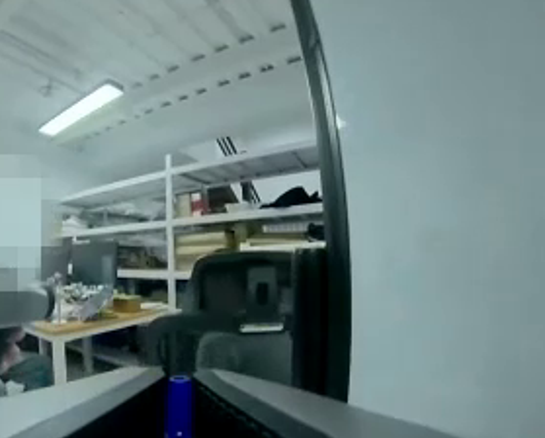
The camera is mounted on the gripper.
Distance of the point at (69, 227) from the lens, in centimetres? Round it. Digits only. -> 271
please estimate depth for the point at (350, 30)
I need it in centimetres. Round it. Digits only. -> 14
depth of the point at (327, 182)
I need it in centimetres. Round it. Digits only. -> 17
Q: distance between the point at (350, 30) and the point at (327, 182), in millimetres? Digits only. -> 81
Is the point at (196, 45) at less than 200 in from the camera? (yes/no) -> Yes.
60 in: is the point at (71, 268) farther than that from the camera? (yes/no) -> Yes.
